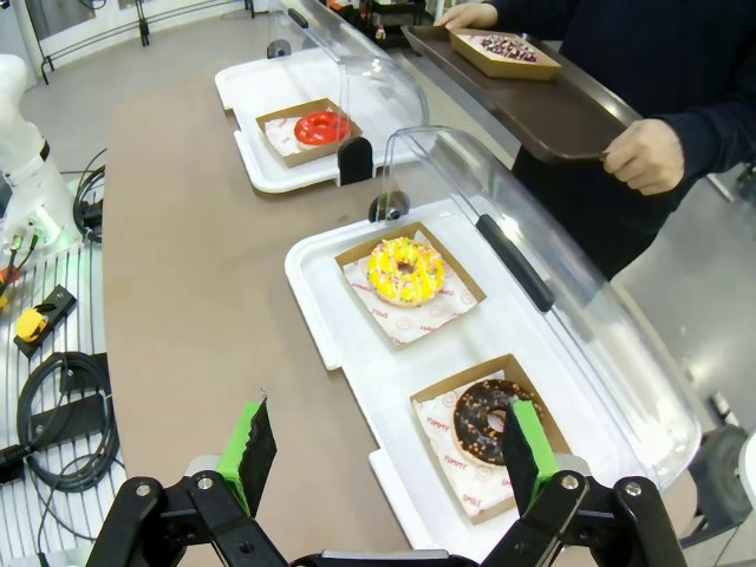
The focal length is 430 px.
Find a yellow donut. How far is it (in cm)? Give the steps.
Position in the image: (405, 268)
Edges: (369, 271), (443, 271)
Apparent size = 443 - 369 = 74 px
Real size ≈ 9.0 cm
Depth = focal length × real size / apparent size = 430 × 9.0 / 74 = 52.3 cm
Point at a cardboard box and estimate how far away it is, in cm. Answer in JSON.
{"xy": [497, 67], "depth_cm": 54.0}
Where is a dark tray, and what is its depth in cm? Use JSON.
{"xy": [565, 118], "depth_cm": 50.9}
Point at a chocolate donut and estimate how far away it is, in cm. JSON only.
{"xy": [489, 396], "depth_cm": 42.1}
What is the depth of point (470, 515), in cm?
37.2
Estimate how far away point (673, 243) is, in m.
1.914
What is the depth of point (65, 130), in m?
2.177
